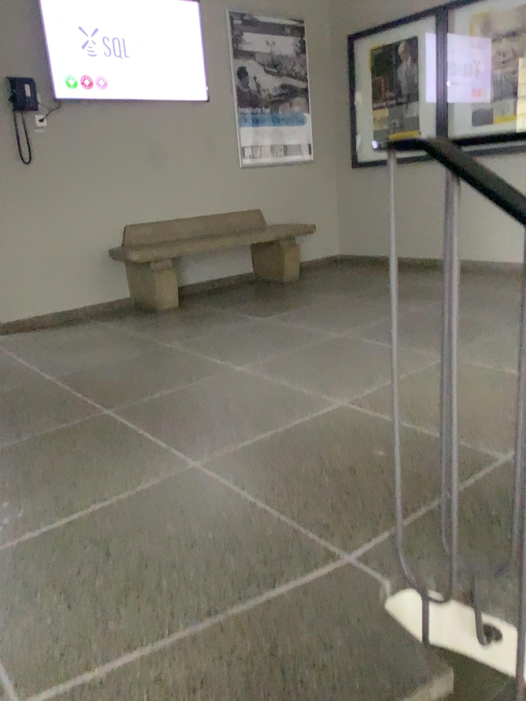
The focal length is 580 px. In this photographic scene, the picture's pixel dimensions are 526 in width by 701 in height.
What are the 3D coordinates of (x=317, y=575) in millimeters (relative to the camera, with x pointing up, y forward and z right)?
(-532, 1333, 128)

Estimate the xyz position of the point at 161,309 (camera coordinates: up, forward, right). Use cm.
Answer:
(24, 420, -72)

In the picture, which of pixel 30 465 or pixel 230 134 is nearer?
pixel 30 465

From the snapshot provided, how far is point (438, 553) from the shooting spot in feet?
4.42

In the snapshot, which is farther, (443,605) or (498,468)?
(498,468)

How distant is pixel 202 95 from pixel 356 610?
4.28 metres

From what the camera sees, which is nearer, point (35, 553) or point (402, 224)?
point (35, 553)

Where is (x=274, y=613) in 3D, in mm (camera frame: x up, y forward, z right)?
(-571, 1228, 26)

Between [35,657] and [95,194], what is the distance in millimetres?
3610

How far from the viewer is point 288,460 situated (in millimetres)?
1898

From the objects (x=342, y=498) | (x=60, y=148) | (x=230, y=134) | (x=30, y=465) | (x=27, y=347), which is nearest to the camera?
(x=342, y=498)

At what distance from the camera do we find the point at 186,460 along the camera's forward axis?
1.96 metres

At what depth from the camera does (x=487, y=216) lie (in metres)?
4.50

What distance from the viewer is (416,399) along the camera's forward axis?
7.64 ft

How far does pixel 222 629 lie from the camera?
1.19m

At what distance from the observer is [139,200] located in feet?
14.7

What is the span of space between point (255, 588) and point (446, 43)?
4530 millimetres

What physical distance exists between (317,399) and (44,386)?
4.45 ft

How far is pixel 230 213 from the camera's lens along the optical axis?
494 cm

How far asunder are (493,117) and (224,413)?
3.35 metres

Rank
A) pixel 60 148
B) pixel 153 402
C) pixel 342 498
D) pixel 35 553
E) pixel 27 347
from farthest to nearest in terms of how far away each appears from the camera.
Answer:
pixel 60 148 > pixel 27 347 > pixel 153 402 > pixel 342 498 > pixel 35 553

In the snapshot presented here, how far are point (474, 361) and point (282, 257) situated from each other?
240 centimetres

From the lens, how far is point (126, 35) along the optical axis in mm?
4133
